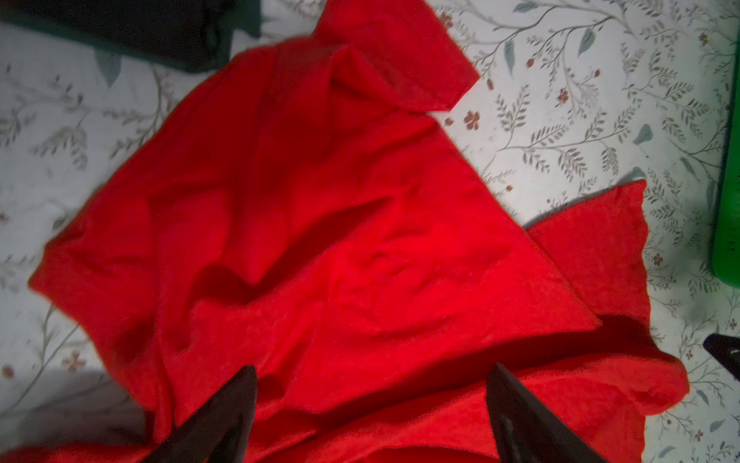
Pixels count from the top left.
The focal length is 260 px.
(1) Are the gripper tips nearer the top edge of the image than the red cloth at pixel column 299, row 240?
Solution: No.
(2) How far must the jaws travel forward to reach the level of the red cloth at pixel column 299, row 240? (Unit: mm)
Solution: Approx. 103 millimetres.
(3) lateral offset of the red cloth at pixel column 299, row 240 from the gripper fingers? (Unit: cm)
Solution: I'd say 4.9 centimetres left.
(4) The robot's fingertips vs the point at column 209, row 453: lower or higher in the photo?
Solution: In the photo, the robot's fingertips appear higher than the point at column 209, row 453.
